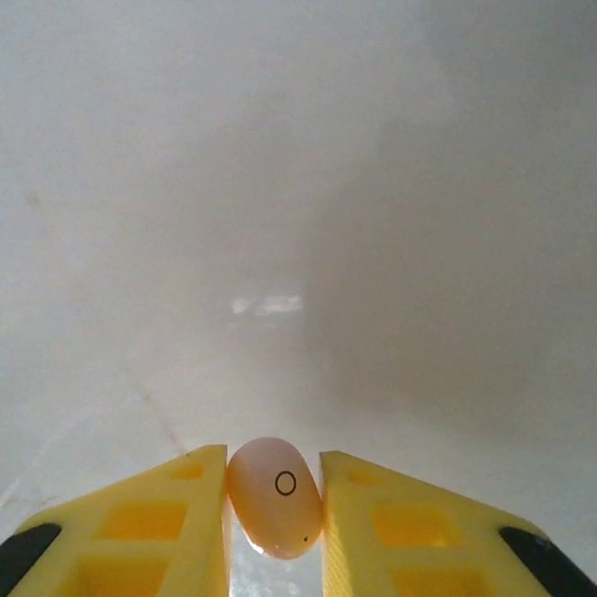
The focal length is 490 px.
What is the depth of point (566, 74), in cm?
6.2
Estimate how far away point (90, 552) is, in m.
0.058
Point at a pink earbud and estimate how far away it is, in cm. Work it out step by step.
Pixel: (274, 499)
Edge pixels: (249, 441), (301, 554)
Size in the image = sqrt((301 - 249)^2 + (554 - 441)^2) = 124 px
Physical size ≈ 2.0 cm
Depth = focal length * physical size / size in the image = 490 * 2.0 / 124 = 7.9 cm
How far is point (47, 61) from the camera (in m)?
0.092
